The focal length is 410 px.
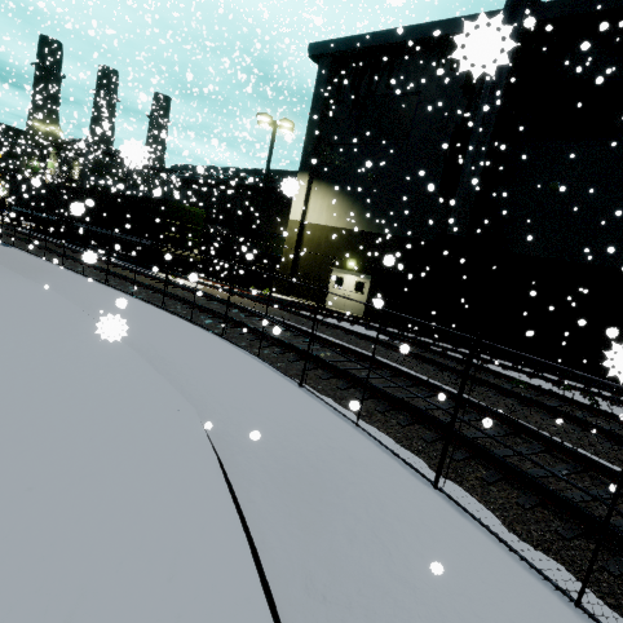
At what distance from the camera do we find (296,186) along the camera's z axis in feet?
9.06

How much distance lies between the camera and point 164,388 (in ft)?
21.8

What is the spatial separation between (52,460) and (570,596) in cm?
513

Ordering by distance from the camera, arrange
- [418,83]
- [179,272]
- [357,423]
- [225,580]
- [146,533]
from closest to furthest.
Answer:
[225,580] < [146,533] < [357,423] < [418,83] < [179,272]

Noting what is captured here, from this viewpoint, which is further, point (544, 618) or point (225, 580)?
point (544, 618)

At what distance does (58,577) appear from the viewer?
109 inches

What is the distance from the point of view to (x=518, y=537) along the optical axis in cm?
455

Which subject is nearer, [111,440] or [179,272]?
[111,440]

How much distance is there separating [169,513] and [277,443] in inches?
98.4

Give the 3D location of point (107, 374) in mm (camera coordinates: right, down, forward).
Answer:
(-3245, 1030, 6776)

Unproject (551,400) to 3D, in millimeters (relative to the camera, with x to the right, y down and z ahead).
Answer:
(7179, 2667, 11820)

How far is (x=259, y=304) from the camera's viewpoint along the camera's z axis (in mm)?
19655

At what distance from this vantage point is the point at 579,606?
350cm

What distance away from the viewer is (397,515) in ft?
14.9

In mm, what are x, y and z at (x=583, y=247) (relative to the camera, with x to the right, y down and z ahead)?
(12040, -2785, 17815)

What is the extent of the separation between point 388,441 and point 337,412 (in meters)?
1.22

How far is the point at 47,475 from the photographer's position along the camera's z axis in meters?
3.89

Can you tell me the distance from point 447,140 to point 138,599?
23.7 m

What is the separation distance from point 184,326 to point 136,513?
30.2ft

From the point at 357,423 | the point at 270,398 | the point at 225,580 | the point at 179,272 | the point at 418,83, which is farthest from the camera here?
the point at 179,272

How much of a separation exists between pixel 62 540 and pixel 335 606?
2253mm

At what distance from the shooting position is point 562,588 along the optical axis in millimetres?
3681

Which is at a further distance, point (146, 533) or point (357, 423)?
point (357, 423)
